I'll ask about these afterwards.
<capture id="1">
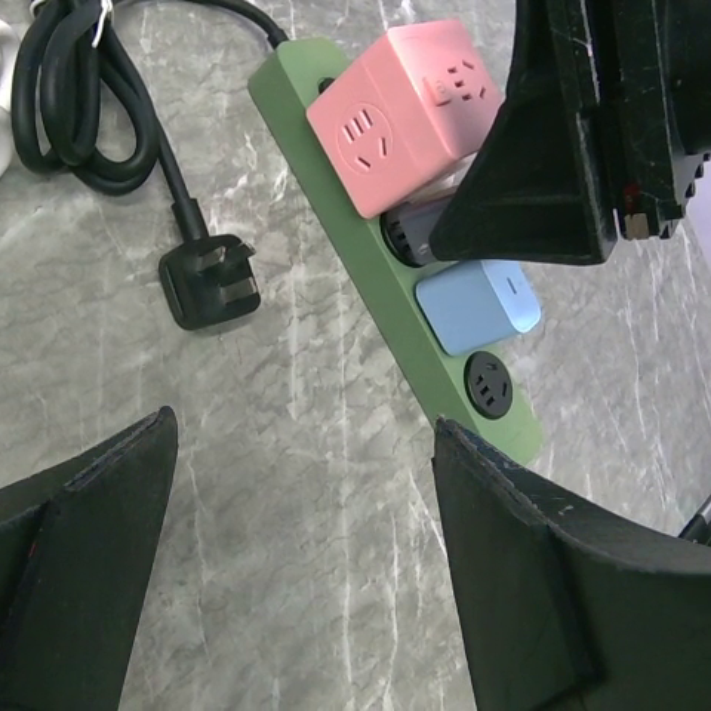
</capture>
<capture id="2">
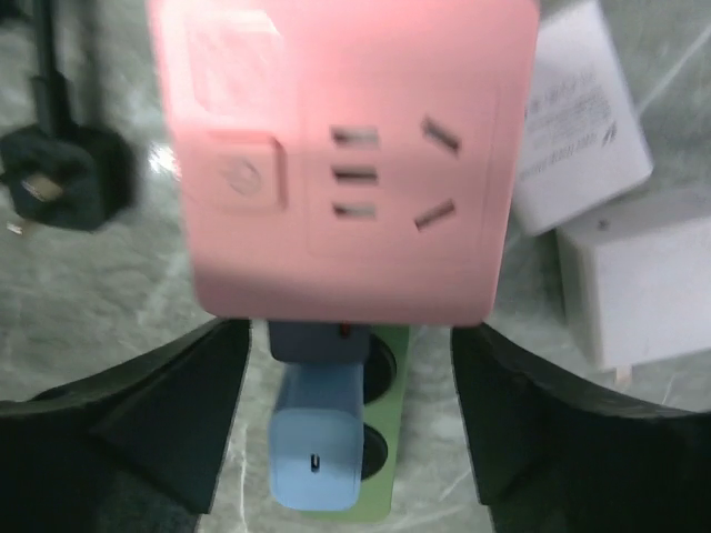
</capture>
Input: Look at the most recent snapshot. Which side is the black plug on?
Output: left
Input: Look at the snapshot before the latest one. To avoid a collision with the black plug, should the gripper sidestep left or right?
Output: right
